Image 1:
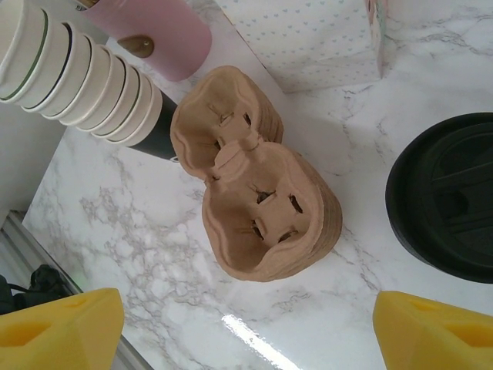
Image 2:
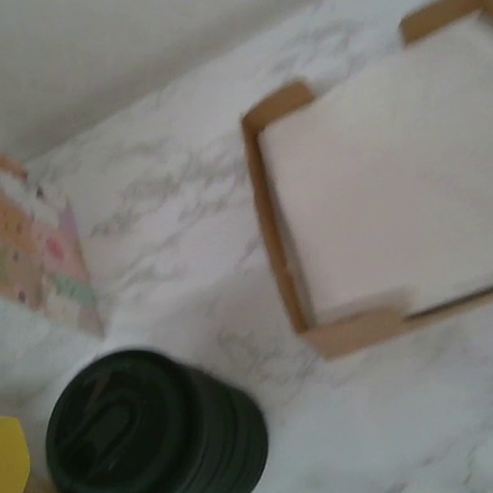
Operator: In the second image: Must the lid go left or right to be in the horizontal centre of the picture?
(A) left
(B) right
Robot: (B) right
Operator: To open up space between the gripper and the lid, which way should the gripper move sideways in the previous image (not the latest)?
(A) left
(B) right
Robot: (A) left
